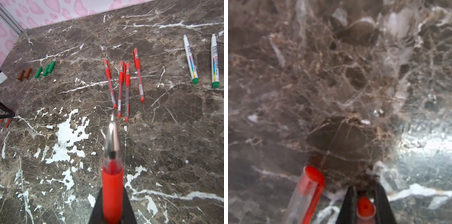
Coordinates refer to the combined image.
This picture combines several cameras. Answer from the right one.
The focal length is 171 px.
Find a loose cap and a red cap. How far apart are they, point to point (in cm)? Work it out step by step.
Loose cap: pixel (304, 199), depth ≈ 8.8 cm
Red cap: pixel (365, 208), depth ≈ 9.5 cm
Difference across the image ≈ 3.3 cm
Depth difference = 9.5 - 8.8 = 0.7 cm
Distance = √(difference across the image² + depth difference²) = √(3.3² + 0.7²) = 3.4 cm
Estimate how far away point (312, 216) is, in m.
0.10
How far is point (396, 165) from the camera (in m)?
0.09
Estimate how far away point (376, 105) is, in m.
0.08
